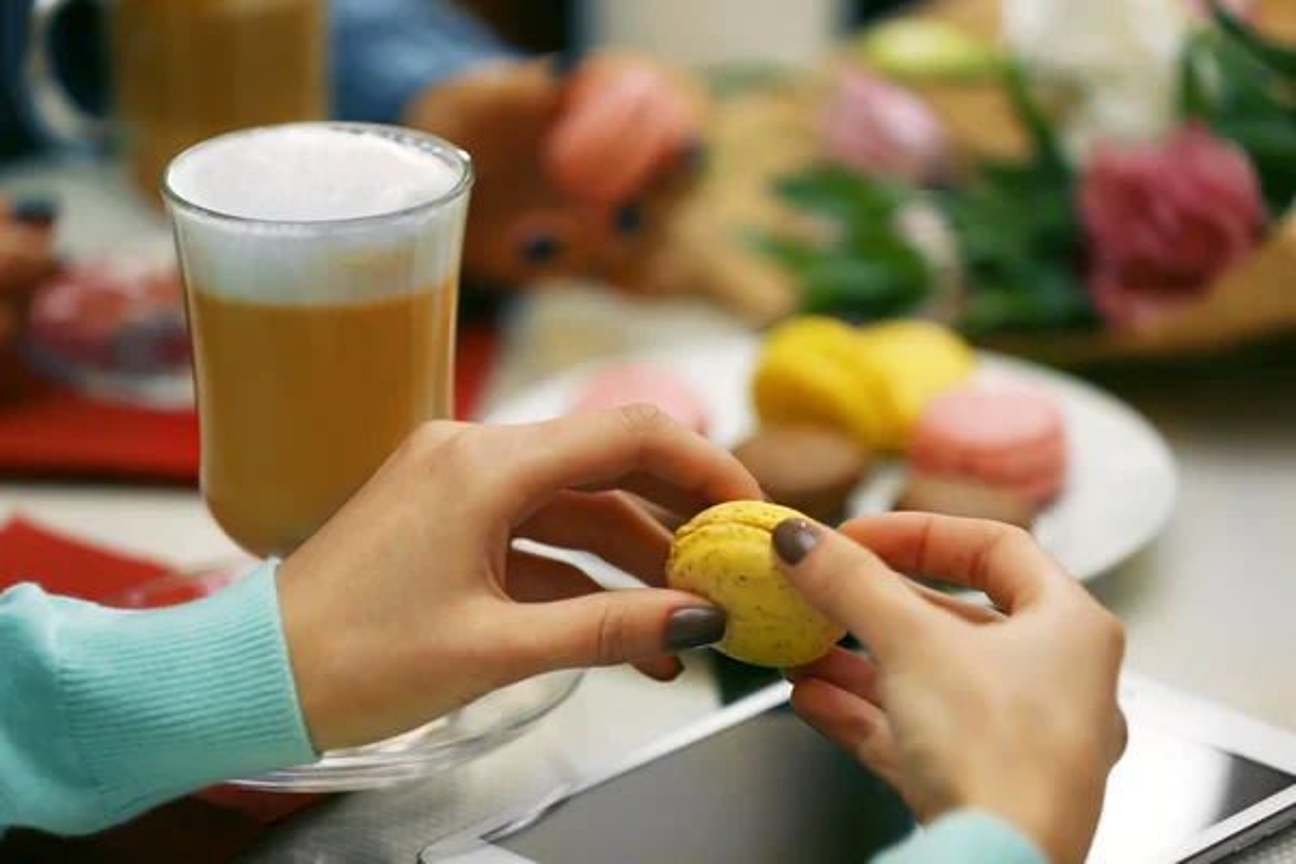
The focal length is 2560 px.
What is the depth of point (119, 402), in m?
0.91
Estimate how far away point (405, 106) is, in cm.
99.0
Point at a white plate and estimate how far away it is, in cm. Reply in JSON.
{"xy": [1070, 525], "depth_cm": 78.4}
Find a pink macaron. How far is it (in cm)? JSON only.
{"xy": [994, 441], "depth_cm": 79.5}
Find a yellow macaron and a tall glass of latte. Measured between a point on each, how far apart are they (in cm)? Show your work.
Yellow macaron: pixel (750, 586), depth ~ 58.0 cm
Tall glass of latte: pixel (314, 309), depth ~ 65.2 cm
Offset in the image plane ~ 12.7 cm
Depth offset = 65.2 - 58.0 = 7.2 cm
Distance = sqrt(offset in the image plane**2 + depth offset**2) = sqrt(12.7**2 + 7.2**2) = 14.6 cm
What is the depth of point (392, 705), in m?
0.58
